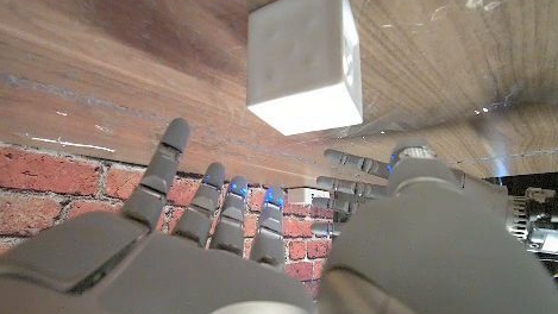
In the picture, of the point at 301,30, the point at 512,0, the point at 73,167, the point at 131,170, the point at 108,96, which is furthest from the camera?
the point at 131,170

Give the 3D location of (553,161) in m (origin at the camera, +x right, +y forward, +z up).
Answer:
(0.451, 0.495, -0.011)

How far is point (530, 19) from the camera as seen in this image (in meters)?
0.179

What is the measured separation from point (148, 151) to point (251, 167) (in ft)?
0.673

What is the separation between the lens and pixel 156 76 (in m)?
0.219

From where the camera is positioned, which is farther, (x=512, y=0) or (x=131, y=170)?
(x=131, y=170)

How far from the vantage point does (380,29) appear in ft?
0.588

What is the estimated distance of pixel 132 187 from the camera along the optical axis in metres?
0.511

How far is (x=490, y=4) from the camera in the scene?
0.166m

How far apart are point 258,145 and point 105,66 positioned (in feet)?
0.787

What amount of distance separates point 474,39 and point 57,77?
313 millimetres

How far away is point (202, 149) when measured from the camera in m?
0.426

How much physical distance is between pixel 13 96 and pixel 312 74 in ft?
0.976

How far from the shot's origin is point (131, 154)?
1.474ft

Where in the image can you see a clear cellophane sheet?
[462,24]

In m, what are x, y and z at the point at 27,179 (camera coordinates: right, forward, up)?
(-0.411, 0.390, -0.032)

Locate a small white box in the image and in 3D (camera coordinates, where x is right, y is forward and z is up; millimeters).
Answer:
(305, 55), at (12, 141, 46)

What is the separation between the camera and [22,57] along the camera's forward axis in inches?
7.39

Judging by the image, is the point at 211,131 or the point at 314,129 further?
the point at 211,131
